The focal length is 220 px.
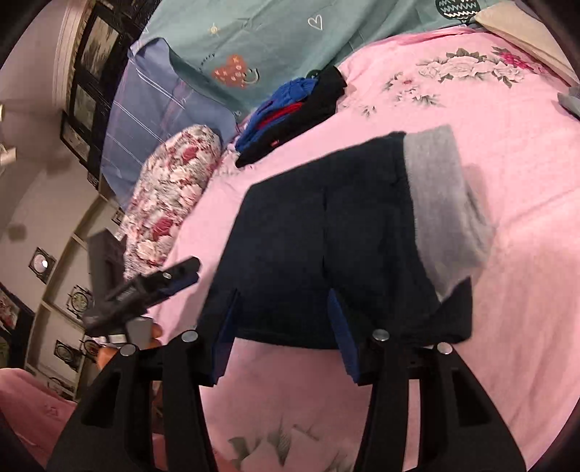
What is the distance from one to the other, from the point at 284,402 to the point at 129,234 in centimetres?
76.5

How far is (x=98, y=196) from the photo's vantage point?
1757mm

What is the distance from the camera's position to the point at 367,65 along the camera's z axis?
0.387 m

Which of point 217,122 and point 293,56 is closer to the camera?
point 293,56

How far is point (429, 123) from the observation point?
209 mm

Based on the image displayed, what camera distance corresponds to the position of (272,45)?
479mm

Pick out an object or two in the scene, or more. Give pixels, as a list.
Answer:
- dark folded pants (319, 232)
- pink flowered bed cover (508, 182)

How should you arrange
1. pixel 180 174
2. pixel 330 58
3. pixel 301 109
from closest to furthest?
pixel 301 109 < pixel 330 58 < pixel 180 174

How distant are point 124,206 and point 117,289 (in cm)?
163.1

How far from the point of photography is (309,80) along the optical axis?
44.0 centimetres

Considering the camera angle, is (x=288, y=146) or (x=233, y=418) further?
(x=288, y=146)

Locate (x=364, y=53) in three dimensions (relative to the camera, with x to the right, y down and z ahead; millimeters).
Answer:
(194, -455, 391)

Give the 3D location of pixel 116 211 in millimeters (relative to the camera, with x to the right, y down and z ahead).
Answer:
(-1934, -290, 1978)

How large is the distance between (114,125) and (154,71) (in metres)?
0.565

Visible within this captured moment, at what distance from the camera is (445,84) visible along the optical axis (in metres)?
0.217

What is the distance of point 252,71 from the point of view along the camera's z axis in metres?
0.579

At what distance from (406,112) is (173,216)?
64.6 cm

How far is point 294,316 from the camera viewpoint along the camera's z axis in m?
0.161
